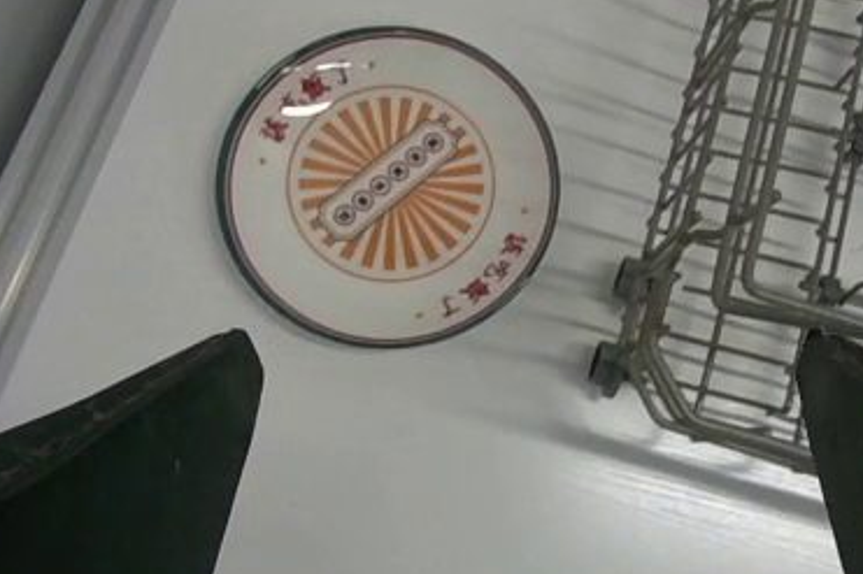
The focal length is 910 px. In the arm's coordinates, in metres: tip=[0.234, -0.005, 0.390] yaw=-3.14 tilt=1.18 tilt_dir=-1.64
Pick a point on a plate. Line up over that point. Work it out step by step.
Plate: pixel (389, 163)
Spot straight below the gripper: (442, 468)
Error right in the picture ~ -0.038 m
Error up in the picture ~ 0.178 m
Picture right, in the arm's axes = (cos(yaw), sin(yaw)) = (cos(-3.14), sin(-3.14)) = (-1.000, -0.002)
Picture up, in the arm's axes = (-sin(yaw), cos(yaw)) = (0.002, -1.000)
Move = error right * picture right + error up * picture up = -0.038 * (-1.000, -0.002) + 0.178 * (0.002, -1.000) = (0.038, -0.178) m
New position = tip + move = (0.234, -0.005) + (0.038, -0.178) = (0.272, -0.183) m
Length of the move = sqrt(0.038**2 + (-0.178)**2) = 0.182 m
Lined up before moving (within 0.02 m)? 0.182 >= 0.02, so no
